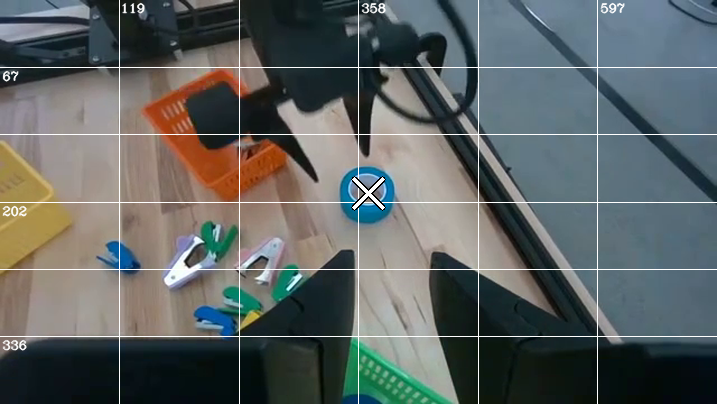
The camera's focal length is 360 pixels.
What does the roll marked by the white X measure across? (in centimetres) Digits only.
6.0
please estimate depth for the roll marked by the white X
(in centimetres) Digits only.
42.3
